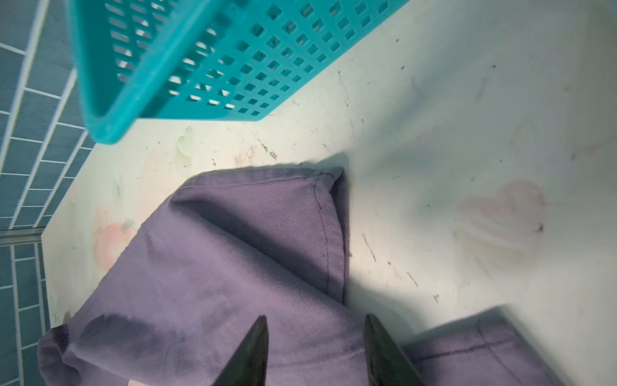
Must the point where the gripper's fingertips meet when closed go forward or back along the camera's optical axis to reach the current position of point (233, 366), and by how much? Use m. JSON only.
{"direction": "back", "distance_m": 0.027}

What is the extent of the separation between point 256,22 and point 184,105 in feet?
0.194

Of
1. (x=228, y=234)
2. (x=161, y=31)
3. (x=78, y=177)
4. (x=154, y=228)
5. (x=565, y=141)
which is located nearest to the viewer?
(x=161, y=31)

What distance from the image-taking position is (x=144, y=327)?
0.291 meters

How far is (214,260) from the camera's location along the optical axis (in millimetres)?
197

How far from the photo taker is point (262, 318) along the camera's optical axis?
91 millimetres

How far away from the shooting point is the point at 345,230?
15.8 centimetres

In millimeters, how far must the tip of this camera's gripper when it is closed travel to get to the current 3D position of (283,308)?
70

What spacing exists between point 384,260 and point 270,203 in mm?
103

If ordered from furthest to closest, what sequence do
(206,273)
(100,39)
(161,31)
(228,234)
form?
1. (206,273)
2. (228,234)
3. (100,39)
4. (161,31)

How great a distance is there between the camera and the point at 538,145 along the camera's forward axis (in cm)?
10.8

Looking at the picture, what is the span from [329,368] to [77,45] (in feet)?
0.771

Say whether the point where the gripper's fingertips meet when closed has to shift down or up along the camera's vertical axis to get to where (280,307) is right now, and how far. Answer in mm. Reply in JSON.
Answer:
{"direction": "down", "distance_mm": 22}

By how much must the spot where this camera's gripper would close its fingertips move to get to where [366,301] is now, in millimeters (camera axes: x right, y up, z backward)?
(38, -14, -56)

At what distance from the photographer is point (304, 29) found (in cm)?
11.4

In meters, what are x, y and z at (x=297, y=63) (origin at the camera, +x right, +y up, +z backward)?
(-0.010, 0.084, -0.141)

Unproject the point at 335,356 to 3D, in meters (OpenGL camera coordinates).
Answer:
(0.014, -0.092, -0.138)

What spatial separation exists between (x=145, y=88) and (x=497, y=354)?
0.201 metres

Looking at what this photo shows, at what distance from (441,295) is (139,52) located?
0.243m

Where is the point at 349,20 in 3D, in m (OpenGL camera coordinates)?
(0.021, 0.097, -0.124)

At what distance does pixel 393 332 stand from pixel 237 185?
0.556 ft

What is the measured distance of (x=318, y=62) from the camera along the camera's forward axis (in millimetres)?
148

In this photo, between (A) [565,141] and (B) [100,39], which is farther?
(B) [100,39]

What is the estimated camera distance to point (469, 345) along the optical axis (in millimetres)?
117

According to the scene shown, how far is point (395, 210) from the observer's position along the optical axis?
0.141 meters

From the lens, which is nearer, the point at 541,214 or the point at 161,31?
the point at 161,31
